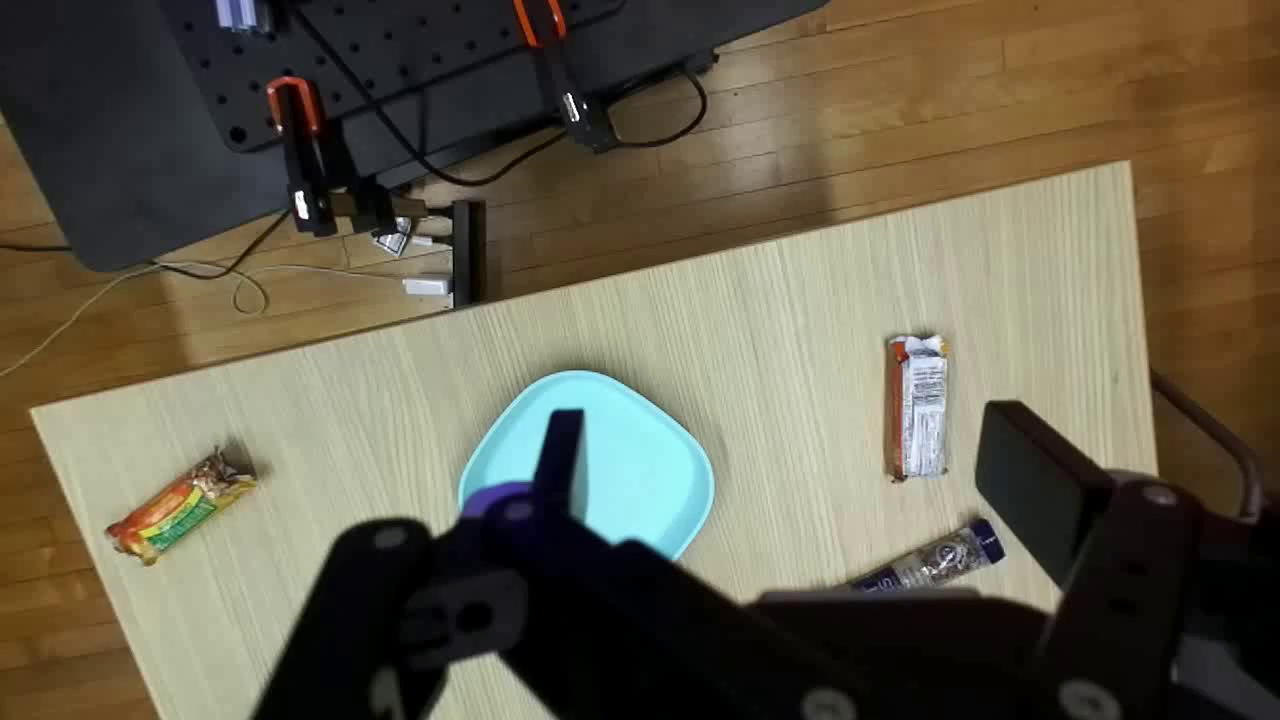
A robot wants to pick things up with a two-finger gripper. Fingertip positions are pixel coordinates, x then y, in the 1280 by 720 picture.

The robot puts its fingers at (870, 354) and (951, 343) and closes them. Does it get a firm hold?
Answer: No

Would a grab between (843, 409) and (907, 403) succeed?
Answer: No

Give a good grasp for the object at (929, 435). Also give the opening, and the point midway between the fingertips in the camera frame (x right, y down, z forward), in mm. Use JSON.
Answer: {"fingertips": [[871, 416], [951, 408]], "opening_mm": 67, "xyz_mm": [220, 50, 606]}

